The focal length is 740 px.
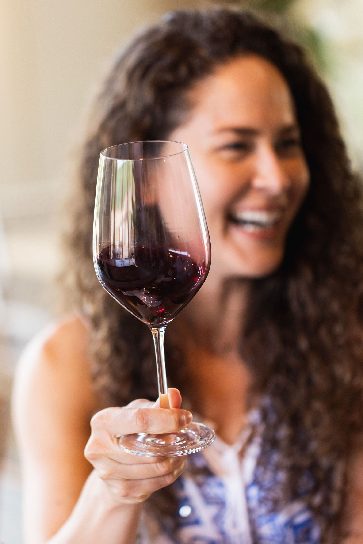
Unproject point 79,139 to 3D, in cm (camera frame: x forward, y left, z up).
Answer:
(150, 20, 26)

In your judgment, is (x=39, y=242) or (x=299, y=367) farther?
(x=39, y=242)

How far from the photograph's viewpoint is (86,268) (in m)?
1.43

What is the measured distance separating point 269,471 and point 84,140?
0.70 metres

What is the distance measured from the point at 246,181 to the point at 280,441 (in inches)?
18.2

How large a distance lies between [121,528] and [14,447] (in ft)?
8.75

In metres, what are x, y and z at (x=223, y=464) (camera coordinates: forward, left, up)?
(1.29, -0.07, -0.34)

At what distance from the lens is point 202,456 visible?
4.21 ft

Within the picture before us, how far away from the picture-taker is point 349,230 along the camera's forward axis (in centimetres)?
146

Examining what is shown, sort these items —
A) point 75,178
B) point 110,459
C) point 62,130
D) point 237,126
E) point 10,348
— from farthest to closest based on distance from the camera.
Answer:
point 62,130
point 10,348
point 75,178
point 237,126
point 110,459

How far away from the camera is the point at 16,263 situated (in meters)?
3.89

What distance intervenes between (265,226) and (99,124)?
389mm

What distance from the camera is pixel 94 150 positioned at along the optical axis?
4.54ft

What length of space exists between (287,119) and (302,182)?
11cm

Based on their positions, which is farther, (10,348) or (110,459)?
(10,348)

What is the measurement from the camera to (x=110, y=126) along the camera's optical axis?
1343 millimetres

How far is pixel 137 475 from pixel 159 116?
763 mm

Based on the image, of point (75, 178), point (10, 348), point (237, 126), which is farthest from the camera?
point (10, 348)

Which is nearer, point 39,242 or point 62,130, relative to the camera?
point 39,242

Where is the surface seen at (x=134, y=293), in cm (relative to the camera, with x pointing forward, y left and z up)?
(72, 5, -2)

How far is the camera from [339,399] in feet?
4.31

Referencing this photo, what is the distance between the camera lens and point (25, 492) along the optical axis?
50.5 inches

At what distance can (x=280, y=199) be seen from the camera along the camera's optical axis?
120cm
